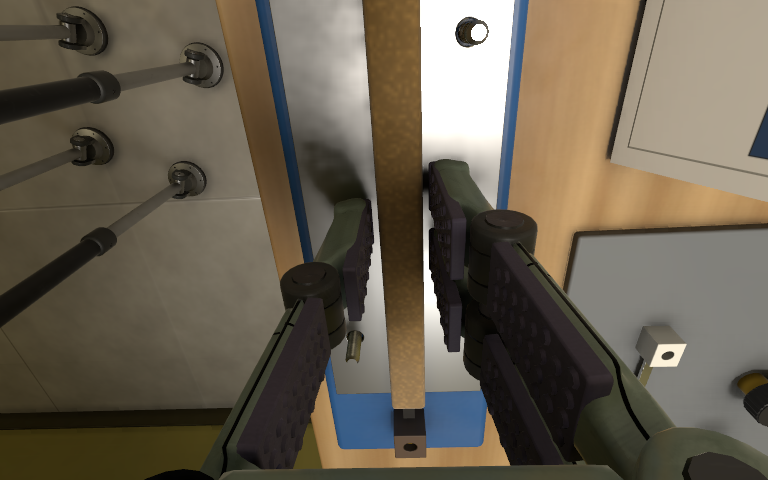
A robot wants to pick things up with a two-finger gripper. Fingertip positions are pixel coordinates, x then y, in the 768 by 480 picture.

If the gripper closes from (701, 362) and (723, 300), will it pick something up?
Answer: No

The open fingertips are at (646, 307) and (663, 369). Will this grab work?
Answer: Yes

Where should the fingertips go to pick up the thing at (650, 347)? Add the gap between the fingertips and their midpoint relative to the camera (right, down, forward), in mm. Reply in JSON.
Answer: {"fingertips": [[622, 340], [687, 340]], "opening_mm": 39, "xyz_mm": [164, 61, 234]}

